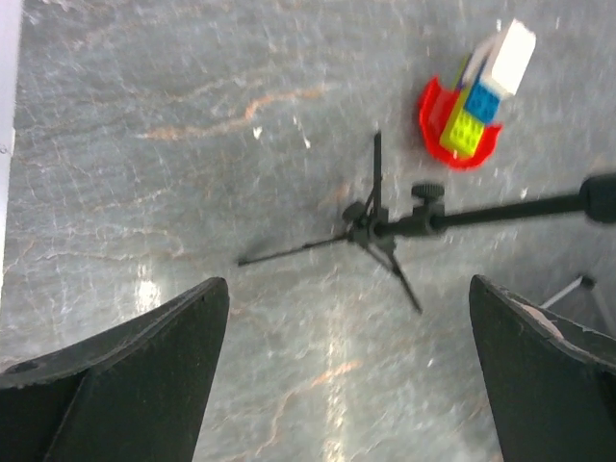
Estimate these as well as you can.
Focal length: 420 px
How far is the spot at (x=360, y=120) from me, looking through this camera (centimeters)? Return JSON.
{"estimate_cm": 41.8}
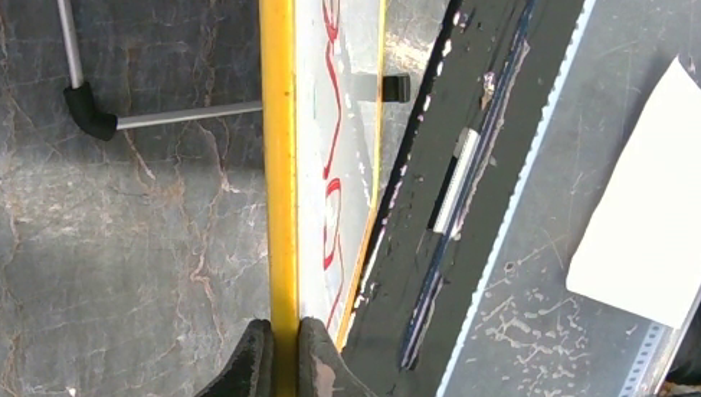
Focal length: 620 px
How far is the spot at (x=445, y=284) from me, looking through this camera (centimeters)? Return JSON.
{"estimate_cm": 43.9}
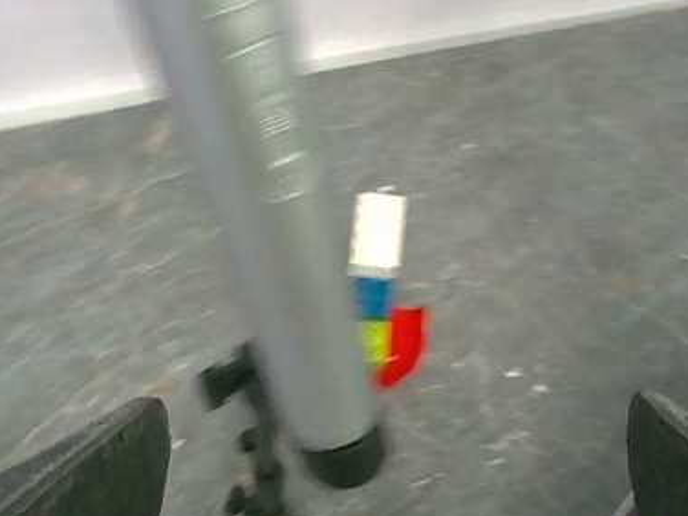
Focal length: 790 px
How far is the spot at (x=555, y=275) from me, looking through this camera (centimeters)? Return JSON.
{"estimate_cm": 68.4}
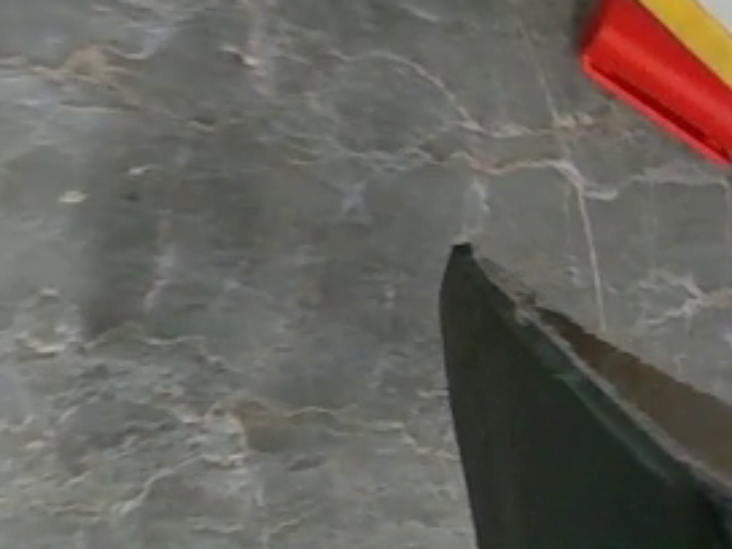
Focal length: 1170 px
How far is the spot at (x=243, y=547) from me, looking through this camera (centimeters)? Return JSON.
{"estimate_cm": 20.9}
